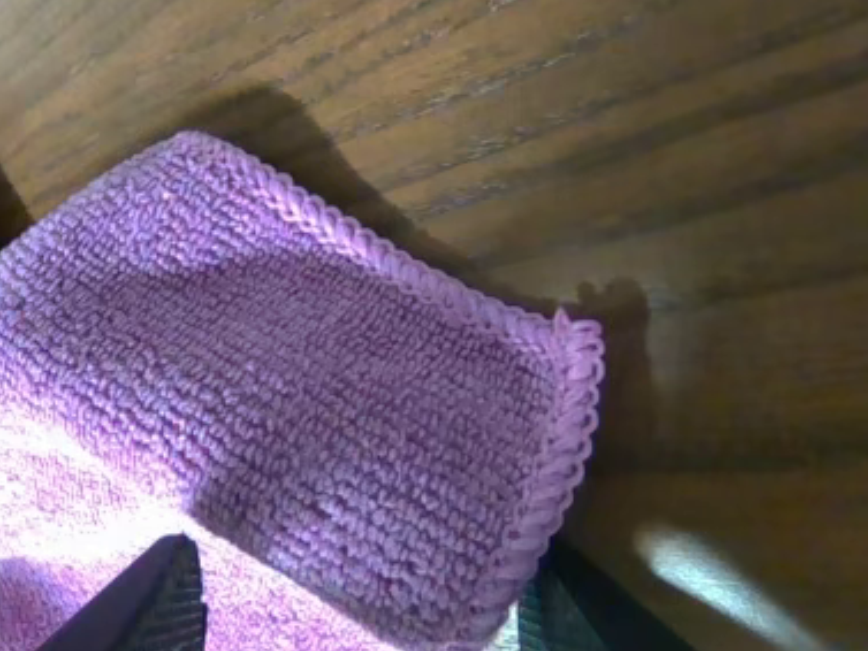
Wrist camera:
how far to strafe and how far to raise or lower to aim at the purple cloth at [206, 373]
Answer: left: 18 mm; up: 26 mm
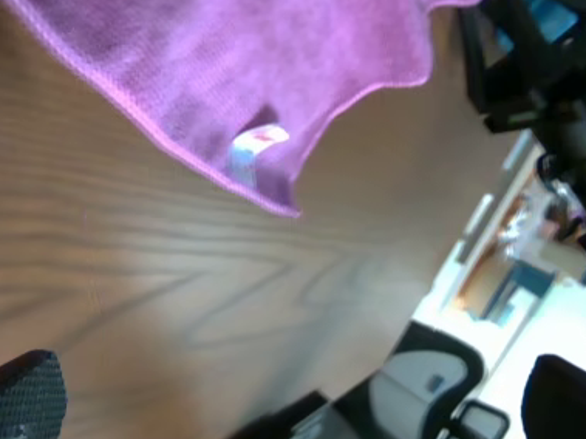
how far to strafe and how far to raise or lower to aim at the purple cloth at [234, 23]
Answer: left: 21 mm; up: 48 mm
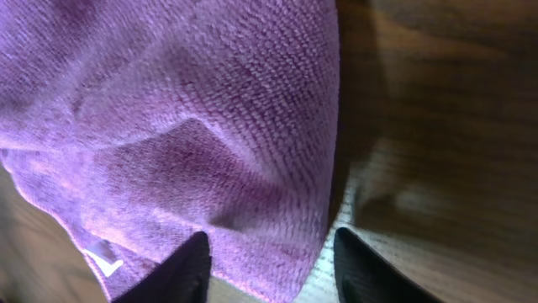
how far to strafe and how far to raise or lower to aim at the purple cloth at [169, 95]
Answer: left: 29 mm; up: 52 mm
